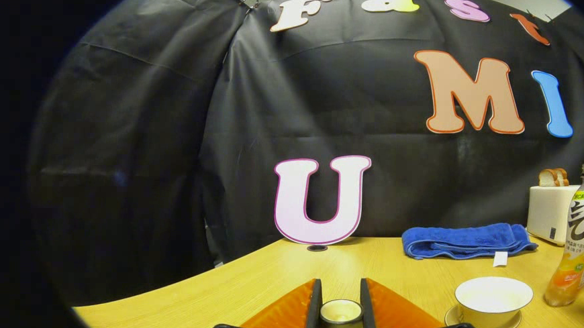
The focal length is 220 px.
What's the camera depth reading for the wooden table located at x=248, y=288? about 32.5 centimetres
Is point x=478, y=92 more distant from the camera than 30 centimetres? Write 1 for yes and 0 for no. 1
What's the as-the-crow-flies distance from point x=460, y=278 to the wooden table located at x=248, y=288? about 40.8 centimetres
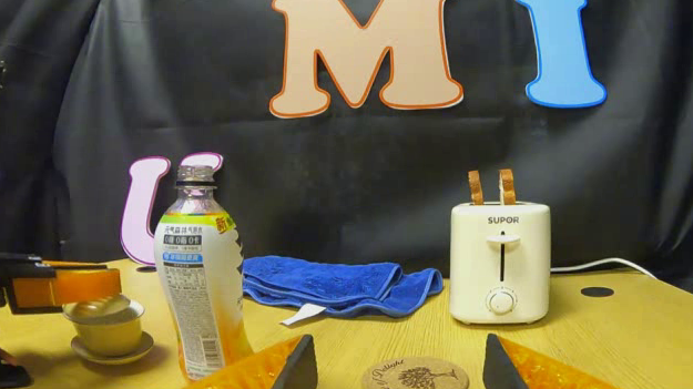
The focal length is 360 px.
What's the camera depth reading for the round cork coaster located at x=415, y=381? about 30.7 centimetres
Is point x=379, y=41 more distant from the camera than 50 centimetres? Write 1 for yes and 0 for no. 1
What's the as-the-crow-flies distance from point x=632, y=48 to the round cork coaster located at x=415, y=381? about 92.1 centimetres
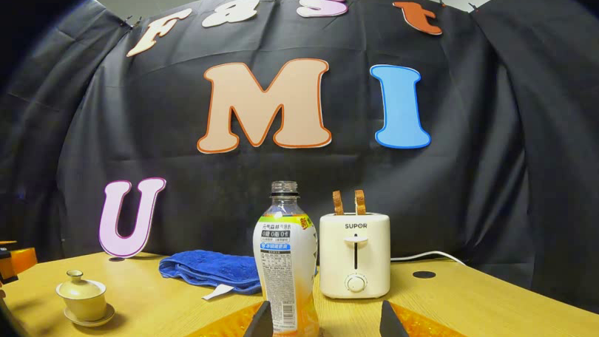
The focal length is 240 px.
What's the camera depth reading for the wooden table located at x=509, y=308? about 10.3 centimetres
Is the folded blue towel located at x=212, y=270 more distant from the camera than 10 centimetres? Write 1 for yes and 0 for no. 1
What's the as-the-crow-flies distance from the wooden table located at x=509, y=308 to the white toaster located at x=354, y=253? about 15.6 centimetres
